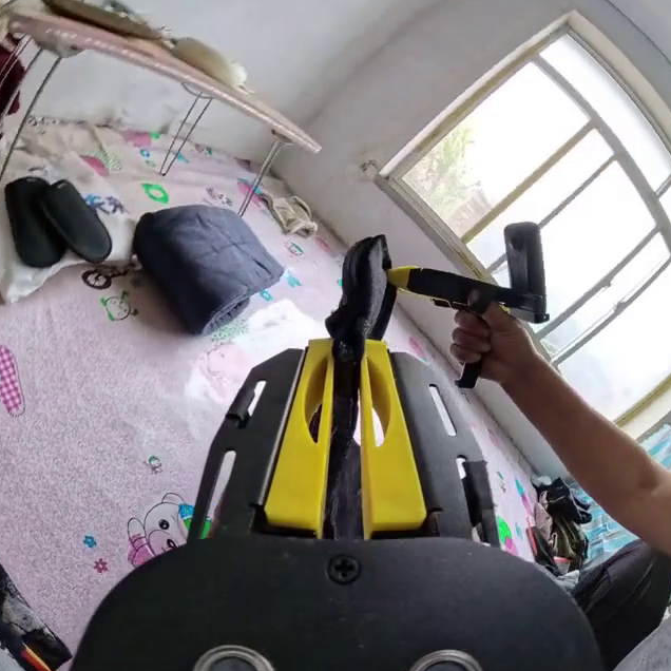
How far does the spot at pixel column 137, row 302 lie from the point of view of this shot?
0.491 m

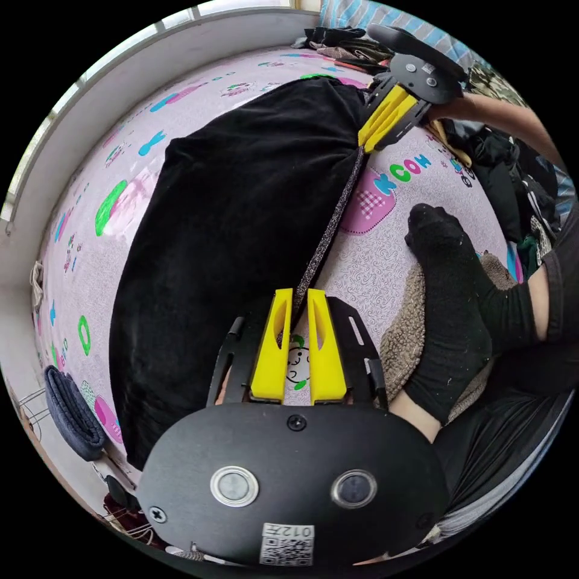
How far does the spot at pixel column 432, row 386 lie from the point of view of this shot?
0.129 m

